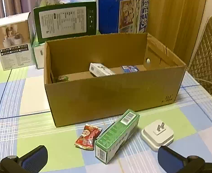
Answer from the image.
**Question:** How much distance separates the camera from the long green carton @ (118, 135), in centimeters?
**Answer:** 30.9

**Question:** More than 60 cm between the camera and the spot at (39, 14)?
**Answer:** Nope

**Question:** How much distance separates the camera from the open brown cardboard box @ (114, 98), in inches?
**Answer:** 14.8

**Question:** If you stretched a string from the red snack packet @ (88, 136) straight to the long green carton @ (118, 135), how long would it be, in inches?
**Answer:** 3.1

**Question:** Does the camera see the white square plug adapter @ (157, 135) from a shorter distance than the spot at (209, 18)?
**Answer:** Yep

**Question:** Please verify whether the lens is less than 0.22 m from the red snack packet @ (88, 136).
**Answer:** Nope

